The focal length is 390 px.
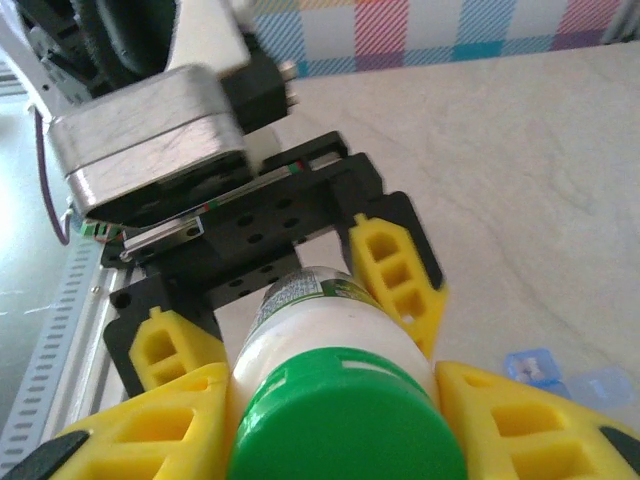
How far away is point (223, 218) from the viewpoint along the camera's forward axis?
5.68 inches

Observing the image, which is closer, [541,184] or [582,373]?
[582,373]

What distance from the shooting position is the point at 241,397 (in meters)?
0.07

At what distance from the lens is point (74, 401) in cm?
38.0

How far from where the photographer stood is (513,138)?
1.726ft

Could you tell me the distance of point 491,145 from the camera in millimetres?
523

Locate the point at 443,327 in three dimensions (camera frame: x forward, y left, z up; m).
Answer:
(0.390, -0.127, -0.086)

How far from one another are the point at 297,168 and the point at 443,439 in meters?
0.12

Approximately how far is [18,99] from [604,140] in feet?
3.03

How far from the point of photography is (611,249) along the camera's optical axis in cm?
42.0

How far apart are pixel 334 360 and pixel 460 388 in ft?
0.09

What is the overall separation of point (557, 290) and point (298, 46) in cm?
55.0

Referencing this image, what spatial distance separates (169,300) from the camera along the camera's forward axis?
14.1cm

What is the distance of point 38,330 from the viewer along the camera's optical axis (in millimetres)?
430

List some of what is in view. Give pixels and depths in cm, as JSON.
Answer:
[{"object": "white bottle", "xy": [310, 335], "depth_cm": 7.6}, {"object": "green cap", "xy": [345, 425], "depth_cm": 5.5}]

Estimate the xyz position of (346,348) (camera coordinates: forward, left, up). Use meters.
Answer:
(0.071, -0.006, -0.019)

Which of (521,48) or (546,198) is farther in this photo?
(521,48)

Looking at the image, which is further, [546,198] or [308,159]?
[546,198]
